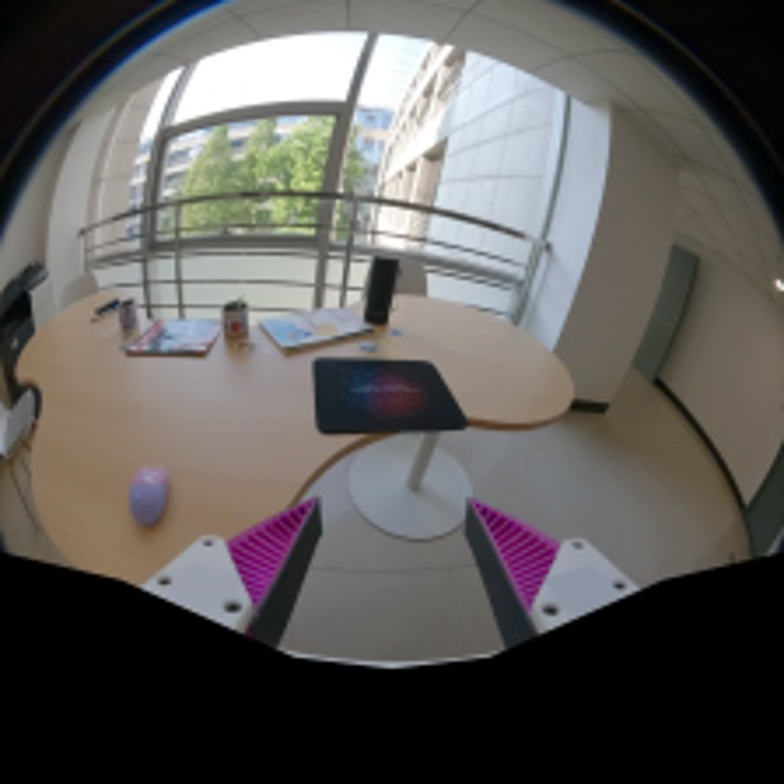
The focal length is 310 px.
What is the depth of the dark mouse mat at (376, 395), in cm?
66.7
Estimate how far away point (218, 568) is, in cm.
7.6
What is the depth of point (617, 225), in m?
1.34
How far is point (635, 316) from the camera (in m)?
1.74
